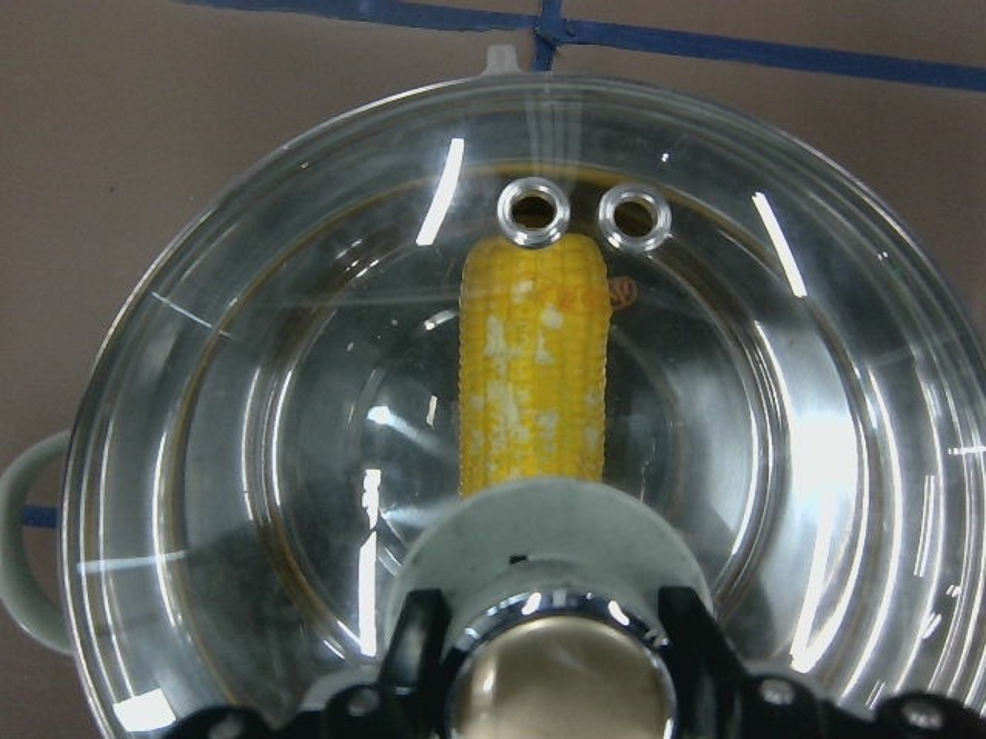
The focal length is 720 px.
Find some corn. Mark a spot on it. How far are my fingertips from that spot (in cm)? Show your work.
Where the fingertips would meet: pixel (548, 627), depth ≈ 16.0 cm
Corn: pixel (532, 304), depth ≈ 22.2 cm
Ahead = object depth - fingertip depth = 22.2 - 16.0 = 6.2 cm
Right of the fingertips ≈ -0.1 cm
Down from the fingertips ≈ -7.8 cm
Total distance = sqrt(ahead^2 + right^2 + down^2) = sqrt(6.2^2 + (-0.1)^2 + (-7.8)^2) = 10.0 cm
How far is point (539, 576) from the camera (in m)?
0.134
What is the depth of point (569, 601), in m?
0.127
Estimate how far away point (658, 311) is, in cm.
26.4
